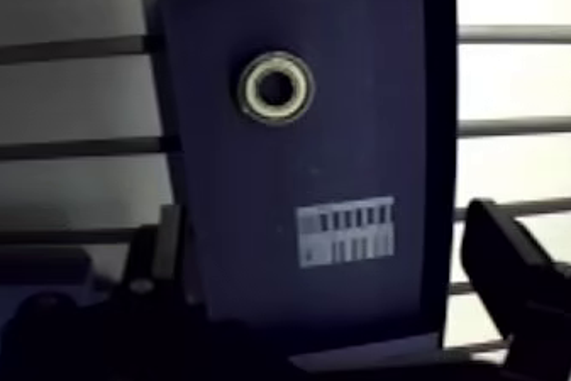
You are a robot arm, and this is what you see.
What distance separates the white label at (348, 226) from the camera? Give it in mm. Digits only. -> 327
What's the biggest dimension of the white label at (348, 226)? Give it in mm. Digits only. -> 50
